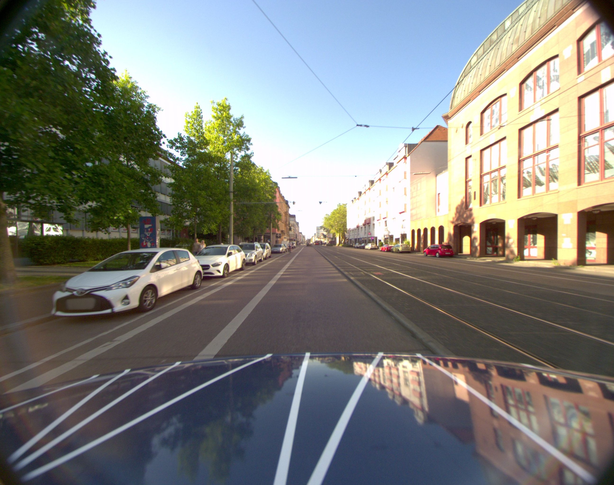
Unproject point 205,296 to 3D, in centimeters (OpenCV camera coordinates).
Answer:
(-347, 172, 728)

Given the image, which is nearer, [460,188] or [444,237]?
[460,188]

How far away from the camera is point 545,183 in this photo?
15.1 meters

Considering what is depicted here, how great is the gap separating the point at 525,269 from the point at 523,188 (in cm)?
637

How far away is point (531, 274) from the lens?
15101mm

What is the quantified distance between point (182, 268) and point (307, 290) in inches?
206

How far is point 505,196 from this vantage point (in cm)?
1835

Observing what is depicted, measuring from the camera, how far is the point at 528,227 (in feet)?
62.5

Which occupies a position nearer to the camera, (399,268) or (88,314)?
(88,314)

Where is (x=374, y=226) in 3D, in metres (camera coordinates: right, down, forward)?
(16.64, -4.54, 54.06)

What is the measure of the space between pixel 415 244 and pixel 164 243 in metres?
33.0

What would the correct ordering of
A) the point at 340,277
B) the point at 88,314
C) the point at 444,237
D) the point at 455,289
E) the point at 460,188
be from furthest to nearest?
the point at 444,237, the point at 460,188, the point at 340,277, the point at 455,289, the point at 88,314

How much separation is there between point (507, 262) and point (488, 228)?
4.93 m

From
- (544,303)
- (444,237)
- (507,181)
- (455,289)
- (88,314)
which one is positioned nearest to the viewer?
(88,314)

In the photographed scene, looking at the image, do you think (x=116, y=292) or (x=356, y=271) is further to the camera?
(x=356, y=271)

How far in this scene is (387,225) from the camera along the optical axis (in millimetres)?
45444

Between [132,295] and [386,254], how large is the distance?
38.3 m

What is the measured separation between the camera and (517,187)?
17.0 meters

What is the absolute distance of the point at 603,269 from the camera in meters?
14.2

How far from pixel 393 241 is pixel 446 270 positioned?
31.5 metres

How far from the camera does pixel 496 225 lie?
61.9 feet

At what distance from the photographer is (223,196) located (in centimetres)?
2192

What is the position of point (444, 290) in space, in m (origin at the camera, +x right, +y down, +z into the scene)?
(5.67, 1.91, 8.97)
